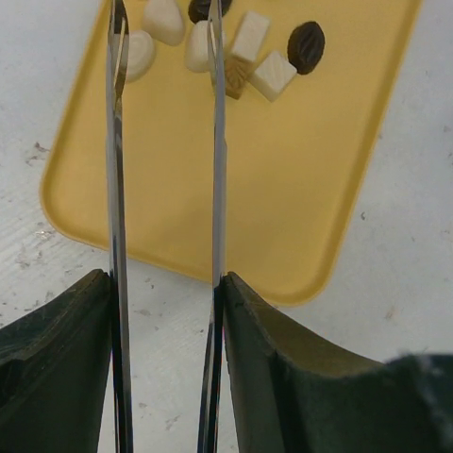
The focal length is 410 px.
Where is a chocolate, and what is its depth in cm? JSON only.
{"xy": [307, 38], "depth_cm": 29.2}
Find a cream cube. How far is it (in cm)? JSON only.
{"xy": [271, 77], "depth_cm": 29.1}
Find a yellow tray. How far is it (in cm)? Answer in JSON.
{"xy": [302, 137], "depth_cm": 30.9}
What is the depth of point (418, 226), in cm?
32.2
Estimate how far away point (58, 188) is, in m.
0.294
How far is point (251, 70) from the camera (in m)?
0.299
